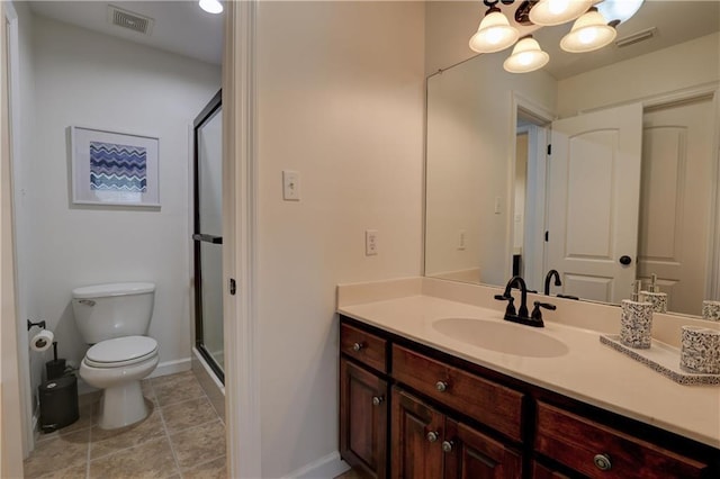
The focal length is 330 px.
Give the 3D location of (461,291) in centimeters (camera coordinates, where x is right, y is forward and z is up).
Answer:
(51, 165, -26)

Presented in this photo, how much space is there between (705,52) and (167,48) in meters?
2.96

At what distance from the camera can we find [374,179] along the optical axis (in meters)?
1.62

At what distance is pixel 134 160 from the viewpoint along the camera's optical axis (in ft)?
7.79

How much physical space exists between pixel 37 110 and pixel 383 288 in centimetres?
239

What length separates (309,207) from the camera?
142 centimetres

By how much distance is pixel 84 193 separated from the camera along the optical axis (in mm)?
2217

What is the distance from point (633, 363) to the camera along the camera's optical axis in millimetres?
898

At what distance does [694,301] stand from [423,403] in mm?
910

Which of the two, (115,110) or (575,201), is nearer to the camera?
(575,201)

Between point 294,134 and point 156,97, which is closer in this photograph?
point 294,134

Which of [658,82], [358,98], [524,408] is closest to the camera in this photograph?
[524,408]

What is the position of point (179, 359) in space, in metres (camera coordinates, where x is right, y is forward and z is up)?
(-1.42, 2.60, -0.94)

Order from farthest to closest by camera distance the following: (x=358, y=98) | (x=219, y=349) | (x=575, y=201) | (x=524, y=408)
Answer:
(x=219, y=349) > (x=358, y=98) > (x=575, y=201) > (x=524, y=408)

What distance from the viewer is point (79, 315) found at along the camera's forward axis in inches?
82.8

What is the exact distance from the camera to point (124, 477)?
1.55 meters

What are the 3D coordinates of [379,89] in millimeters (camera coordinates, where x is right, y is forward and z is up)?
(97, 1637, 741)

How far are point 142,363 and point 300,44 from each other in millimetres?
1914

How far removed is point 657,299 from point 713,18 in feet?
2.83

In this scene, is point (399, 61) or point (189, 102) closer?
point (399, 61)

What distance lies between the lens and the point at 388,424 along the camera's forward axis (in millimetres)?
1256

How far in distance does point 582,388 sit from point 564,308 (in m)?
0.61

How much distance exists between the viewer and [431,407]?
110cm
